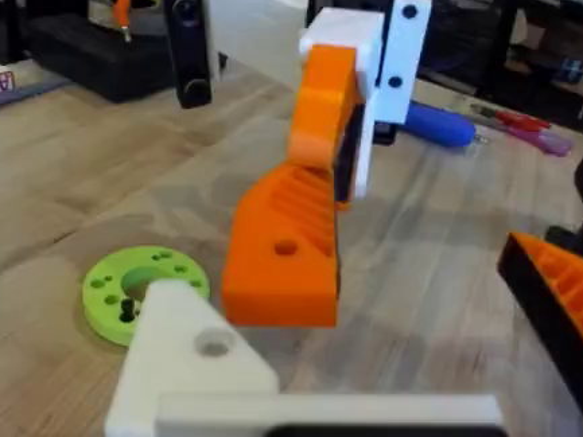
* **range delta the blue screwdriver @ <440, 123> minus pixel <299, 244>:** 21.1 in
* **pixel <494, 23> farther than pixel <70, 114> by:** 44.8 in
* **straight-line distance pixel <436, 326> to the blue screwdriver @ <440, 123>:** 14.5 in
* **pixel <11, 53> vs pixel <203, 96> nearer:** Pixel <203, 96>
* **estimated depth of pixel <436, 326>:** 16.0 in
